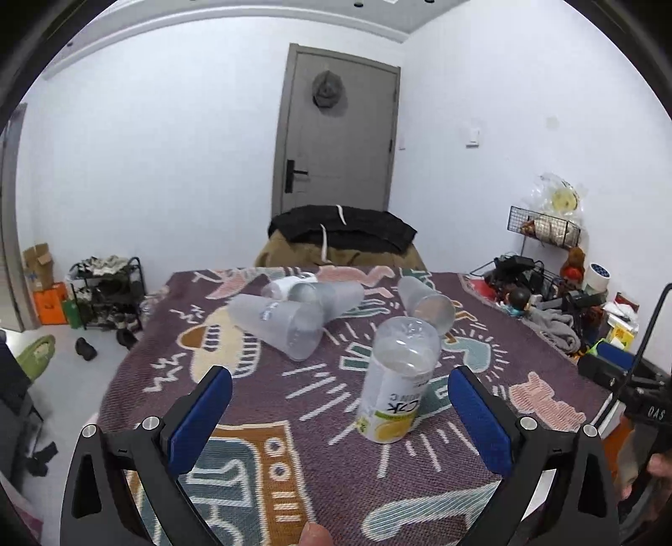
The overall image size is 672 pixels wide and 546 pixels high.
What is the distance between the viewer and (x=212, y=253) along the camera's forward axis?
170.1 cm

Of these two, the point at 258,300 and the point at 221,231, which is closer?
the point at 258,300

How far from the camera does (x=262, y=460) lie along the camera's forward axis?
210 millimetres

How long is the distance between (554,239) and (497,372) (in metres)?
0.61

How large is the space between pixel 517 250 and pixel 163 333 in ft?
3.97

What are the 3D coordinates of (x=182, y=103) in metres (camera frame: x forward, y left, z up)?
(1.167, 1.067, 1.282)

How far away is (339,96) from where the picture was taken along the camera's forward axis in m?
1.41

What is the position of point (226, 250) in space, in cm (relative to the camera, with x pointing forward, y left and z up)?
(172.7, 80.9, 30.0)

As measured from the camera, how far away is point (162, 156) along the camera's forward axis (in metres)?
1.28

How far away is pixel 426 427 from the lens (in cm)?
26.5

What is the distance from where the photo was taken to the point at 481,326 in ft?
1.66

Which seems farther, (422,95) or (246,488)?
(422,95)

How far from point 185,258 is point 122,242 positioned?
55.7 cm

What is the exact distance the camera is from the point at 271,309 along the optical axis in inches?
14.15

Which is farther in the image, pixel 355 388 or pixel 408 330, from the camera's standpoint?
pixel 355 388

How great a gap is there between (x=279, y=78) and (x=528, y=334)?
197.9 centimetres

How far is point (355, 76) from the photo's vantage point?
1433mm

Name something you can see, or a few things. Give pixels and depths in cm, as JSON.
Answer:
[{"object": "yellow lemon label", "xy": [397, 380], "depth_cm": 20.7}]
